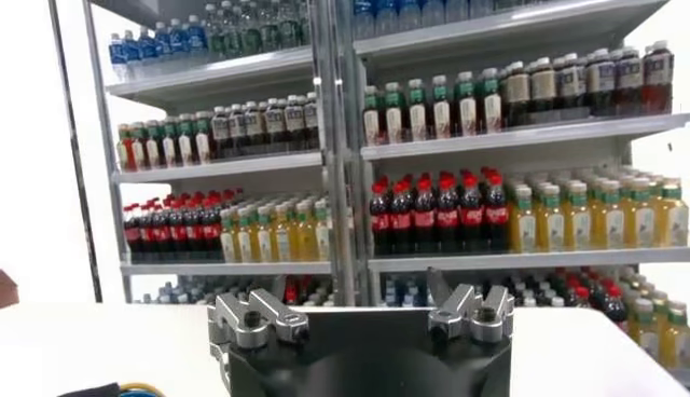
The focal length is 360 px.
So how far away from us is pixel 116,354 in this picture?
0.535 metres or so.
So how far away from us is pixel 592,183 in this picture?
1.021 metres or so.
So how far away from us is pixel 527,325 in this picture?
0.502 metres or so.
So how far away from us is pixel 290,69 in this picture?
1.224 metres or so.
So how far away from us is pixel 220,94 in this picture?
1.504 metres or so.
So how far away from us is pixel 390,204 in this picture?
1.131 metres or so.
